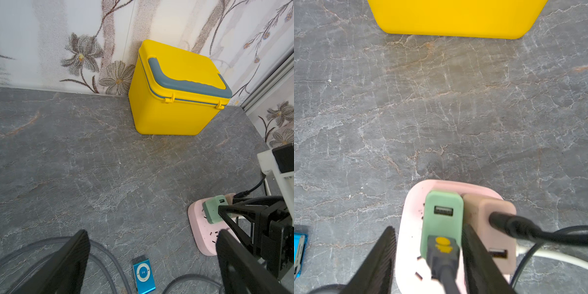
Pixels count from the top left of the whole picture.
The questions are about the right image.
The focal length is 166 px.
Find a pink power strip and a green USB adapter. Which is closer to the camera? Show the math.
Pink power strip: at (408, 254), depth ~ 14.0 cm
Green USB adapter: at (441, 218), depth ~ 9.1 cm
Compare the depths: 9.1 < 14.0
Answer: green USB adapter
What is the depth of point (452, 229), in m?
0.09
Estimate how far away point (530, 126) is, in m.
0.19
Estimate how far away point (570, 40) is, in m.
0.21
